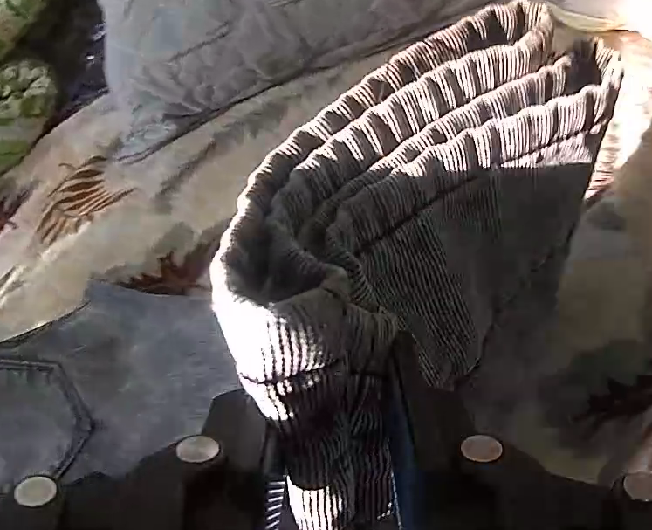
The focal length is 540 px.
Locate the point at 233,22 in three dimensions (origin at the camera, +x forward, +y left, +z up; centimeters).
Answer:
(47.0, 9.0, 23.1)

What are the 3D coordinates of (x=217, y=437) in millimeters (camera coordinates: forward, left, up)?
(86, 18, -30)

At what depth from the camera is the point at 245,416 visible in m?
0.093

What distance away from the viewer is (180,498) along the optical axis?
0.232ft

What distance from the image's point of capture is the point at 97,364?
1.108 feet

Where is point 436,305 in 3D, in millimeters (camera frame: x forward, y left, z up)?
(137, -29, -11)

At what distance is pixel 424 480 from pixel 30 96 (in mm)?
742

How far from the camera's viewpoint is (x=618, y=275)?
239mm

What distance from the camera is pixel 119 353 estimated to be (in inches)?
13.57

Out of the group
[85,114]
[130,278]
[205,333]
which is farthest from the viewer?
[85,114]

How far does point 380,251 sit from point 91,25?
79.8 centimetres

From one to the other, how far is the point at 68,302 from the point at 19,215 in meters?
0.247

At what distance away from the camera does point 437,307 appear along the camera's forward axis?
138 mm

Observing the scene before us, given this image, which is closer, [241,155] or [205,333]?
[205,333]

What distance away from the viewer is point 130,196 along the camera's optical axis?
51.6 centimetres

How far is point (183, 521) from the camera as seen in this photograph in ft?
0.220

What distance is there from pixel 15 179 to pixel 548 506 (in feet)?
2.452

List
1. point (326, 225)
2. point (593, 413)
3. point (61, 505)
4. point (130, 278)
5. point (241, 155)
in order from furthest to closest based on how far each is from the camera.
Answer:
point (241, 155), point (130, 278), point (593, 413), point (326, 225), point (61, 505)

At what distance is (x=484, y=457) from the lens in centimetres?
7.7

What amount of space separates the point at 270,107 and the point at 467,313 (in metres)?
0.420

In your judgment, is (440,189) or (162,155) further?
(162,155)

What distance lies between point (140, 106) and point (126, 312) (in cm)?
27.8
